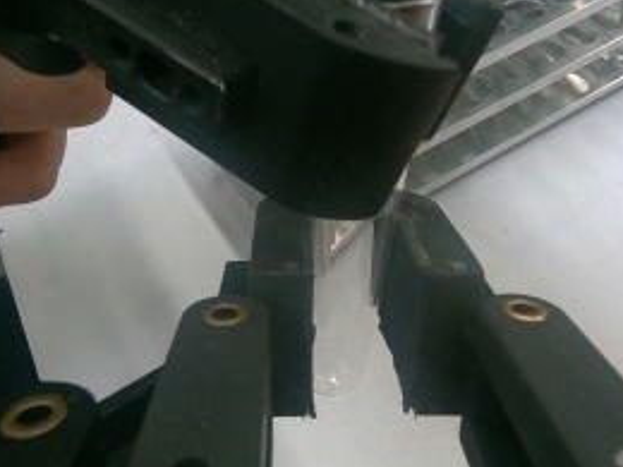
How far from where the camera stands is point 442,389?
0.082m

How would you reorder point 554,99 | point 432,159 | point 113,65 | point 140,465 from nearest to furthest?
point 140,465 < point 113,65 < point 432,159 < point 554,99

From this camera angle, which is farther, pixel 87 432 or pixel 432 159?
pixel 432 159

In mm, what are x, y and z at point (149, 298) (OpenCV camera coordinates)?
(-76, 30, 243)

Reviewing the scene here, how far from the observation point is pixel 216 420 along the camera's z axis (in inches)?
2.11

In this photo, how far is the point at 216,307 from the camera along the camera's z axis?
7.4 cm

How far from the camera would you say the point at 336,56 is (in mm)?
54

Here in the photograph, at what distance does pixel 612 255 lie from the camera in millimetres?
230

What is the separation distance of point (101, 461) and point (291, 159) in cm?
4.2

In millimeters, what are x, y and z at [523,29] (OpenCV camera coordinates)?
(90, -87, 223)

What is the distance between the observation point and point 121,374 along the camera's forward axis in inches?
8.61

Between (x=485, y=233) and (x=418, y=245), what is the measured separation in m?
0.174

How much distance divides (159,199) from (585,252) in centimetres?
21.4

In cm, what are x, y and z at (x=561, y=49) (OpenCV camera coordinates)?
(12.2, -9.0, 25.5)

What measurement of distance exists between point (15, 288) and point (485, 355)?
0.829ft

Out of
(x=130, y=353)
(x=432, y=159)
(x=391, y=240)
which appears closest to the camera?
(x=391, y=240)

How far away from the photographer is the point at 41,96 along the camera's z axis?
123 mm

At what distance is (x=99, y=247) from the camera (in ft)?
0.877

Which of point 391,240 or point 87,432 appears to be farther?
point 391,240

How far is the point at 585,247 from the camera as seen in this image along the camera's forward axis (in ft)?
0.769

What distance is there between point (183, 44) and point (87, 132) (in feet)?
0.990

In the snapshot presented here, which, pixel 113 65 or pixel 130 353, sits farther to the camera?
pixel 130 353

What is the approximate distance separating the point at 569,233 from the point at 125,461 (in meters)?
0.229
